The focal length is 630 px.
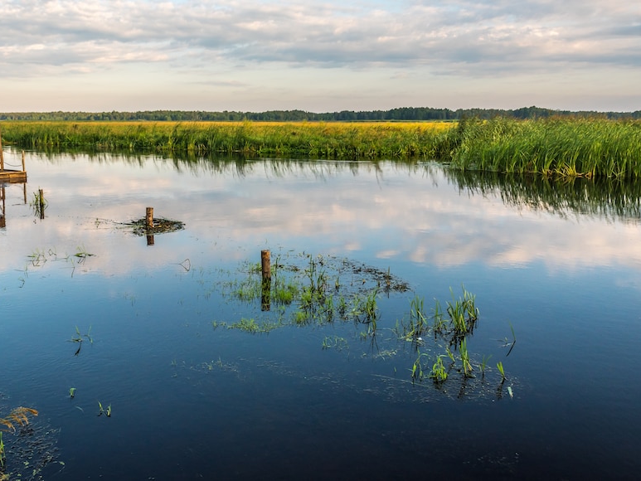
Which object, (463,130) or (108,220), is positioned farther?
(463,130)

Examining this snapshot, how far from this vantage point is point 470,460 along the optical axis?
6275 mm

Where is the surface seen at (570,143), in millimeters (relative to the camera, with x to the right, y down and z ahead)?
(11115, -4334, 28433)

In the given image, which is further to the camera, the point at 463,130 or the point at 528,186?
the point at 463,130

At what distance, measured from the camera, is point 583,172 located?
1104 inches

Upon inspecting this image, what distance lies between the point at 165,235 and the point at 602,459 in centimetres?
1186

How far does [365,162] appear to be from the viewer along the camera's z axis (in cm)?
3877

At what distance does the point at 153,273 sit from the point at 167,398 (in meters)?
5.29

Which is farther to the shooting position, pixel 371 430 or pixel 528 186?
pixel 528 186

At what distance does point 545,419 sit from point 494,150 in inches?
1013

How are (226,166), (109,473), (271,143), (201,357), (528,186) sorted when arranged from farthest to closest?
1. (271,143)
2. (226,166)
3. (528,186)
4. (201,357)
5. (109,473)

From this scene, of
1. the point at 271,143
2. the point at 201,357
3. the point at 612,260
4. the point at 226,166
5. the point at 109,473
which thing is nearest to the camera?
the point at 109,473

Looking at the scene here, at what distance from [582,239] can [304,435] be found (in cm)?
1220

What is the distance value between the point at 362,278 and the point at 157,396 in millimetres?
5756

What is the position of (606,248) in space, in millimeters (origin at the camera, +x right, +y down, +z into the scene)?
(6855, 189, 15390)

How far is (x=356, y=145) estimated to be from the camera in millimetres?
43642

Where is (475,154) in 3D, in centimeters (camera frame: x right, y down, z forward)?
(817, -453, 3353)

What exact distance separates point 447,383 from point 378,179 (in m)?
22.2

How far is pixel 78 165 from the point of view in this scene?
1418 inches

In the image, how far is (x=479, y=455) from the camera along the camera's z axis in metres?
6.37

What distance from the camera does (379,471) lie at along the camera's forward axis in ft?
19.8

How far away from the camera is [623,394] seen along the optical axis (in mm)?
7785

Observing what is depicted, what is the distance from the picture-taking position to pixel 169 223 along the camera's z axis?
17.2 m
